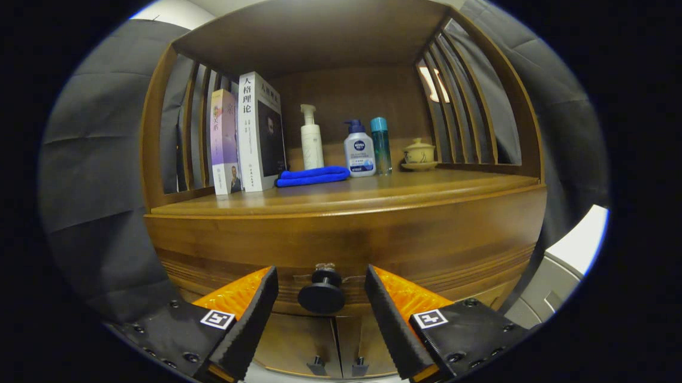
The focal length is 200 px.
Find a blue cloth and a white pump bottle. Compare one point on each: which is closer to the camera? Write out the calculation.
Blue cloth: pixel (327, 174), depth ≈ 34.7 cm
White pump bottle: pixel (311, 131), depth ≈ 38.6 cm
Depths: 34.7 < 38.6
Closer: blue cloth
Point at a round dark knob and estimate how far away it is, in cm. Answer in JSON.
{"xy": [322, 297], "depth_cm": 13.3}
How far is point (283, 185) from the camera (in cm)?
33.8
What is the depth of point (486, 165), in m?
0.243
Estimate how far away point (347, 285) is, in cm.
16.8
